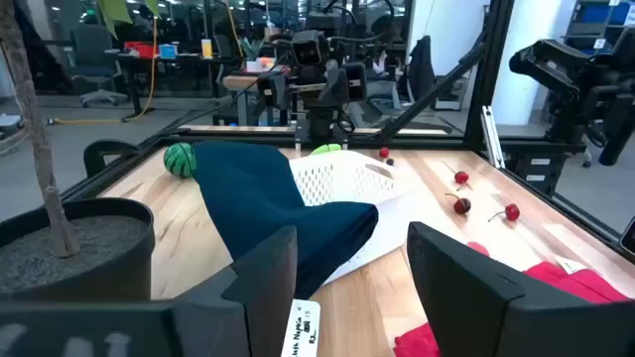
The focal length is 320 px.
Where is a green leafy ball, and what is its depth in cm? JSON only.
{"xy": [180, 160], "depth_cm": 55.5}
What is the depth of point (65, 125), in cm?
389.3
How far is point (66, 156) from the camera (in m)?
2.975
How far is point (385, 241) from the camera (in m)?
0.381
